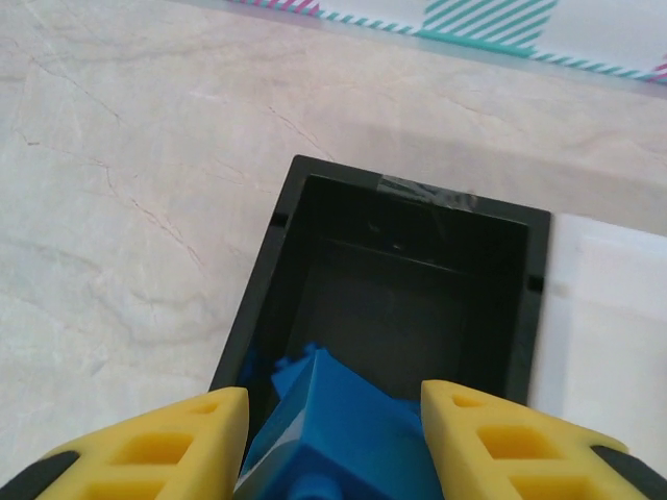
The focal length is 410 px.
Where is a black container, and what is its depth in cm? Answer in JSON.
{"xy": [413, 278], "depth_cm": 24.7}
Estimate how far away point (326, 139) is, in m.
0.287
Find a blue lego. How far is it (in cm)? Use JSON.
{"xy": [337, 440], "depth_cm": 7.4}
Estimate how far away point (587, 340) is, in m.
0.231
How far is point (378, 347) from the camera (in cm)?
23.6
